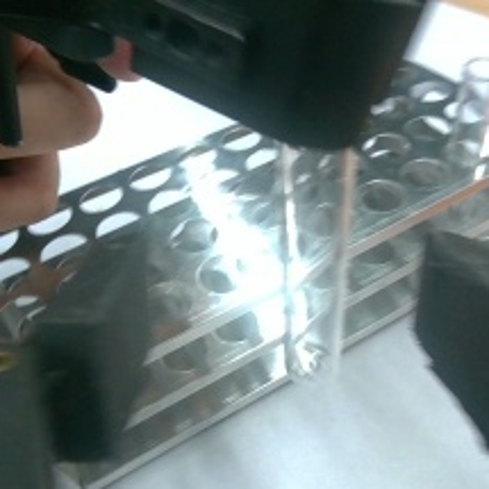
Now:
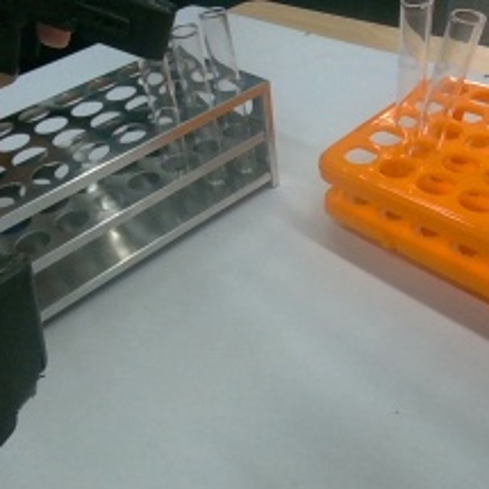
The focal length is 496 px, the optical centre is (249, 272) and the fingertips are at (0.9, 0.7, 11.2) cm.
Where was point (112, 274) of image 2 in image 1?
[274, 385]
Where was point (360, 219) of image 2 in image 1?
out of view
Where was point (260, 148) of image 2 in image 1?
out of view
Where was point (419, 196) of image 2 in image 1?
out of view
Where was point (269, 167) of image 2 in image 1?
out of view
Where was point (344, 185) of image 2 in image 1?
out of view
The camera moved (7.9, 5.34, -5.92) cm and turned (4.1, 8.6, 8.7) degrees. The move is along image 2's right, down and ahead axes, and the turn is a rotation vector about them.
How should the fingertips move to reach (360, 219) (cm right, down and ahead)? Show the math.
Match in image 1: out of view, so can't triangulate
Estimated depth ≈ 27.1 cm
Right of the camera = (x - centre x) * depth / focal length = (360 - 249) * 27.1 / 496 = 6.1 cm
Down from the camera = (y - centre y) * depth / focal length = (219 - 272) * 27.1 / 496 = -2.9 cm
From the fingertips = (right, down, depth) - fingertips = (6.1, -2.9, 27.1) - (0.9, 0.7, 11.2) = (5.2, -3.6, 15.9) cm
Would closing now pinch that exact spot? no
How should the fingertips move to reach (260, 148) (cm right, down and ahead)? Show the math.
Match in image 1: out of view, so can't triangulate
Estimated depth ≈ 31.8 cm
Right of the camera = (x - centre x) * depth / focal length = (260 - 249) * 31.8 / 496 = 0.7 cm
Down from the camera = (y - centre y) * depth / focal length = (148 - 272) * 31.8 / 496 = -8.0 cm
From the fingertips = (right, down, depth) - fingertips = (0.7, -8.0, 31.8) - (0.9, 0.7, 11.2) = (-0.2, -8.7, 20.6) cm
Would closing now pinch that exact spot? no
